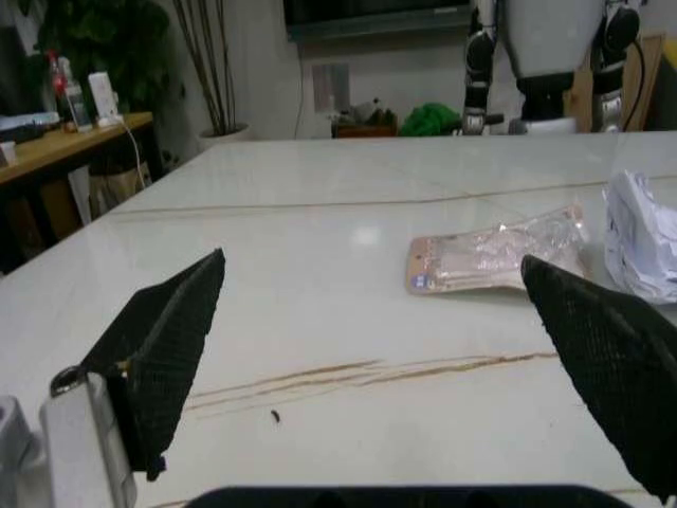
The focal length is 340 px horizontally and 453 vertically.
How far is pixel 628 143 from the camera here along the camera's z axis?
643mm

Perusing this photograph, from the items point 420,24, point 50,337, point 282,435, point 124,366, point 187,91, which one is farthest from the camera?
point 187,91

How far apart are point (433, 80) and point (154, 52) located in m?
1.94

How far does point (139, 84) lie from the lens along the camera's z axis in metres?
2.32

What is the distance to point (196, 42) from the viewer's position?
7.163 ft

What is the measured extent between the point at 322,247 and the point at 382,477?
0.877 feet

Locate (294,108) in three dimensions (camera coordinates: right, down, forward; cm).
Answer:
(-28.7, -79.4, 252.0)

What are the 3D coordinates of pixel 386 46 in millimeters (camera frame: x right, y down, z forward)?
(346, -1003, 2212)

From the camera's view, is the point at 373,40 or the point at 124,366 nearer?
the point at 124,366

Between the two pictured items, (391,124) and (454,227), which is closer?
(454,227)

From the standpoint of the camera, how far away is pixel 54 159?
47.82 inches

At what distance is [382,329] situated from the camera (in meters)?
0.33

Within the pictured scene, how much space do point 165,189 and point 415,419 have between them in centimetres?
62.8

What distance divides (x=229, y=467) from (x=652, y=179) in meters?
0.65

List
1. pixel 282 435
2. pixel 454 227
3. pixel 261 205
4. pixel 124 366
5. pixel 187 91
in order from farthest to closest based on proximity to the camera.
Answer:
pixel 187 91, pixel 261 205, pixel 454 227, pixel 282 435, pixel 124 366

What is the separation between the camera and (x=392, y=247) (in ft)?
1.45

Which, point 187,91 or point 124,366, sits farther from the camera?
point 187,91

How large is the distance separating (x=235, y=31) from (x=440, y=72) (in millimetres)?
1452

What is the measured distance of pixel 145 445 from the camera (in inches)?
2.85

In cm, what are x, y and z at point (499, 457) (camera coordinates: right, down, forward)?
(11.1, 10.3, 22.4)

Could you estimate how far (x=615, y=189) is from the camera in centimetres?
32.9

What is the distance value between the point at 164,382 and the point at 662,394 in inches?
4.26

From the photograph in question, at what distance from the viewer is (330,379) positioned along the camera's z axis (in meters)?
0.29
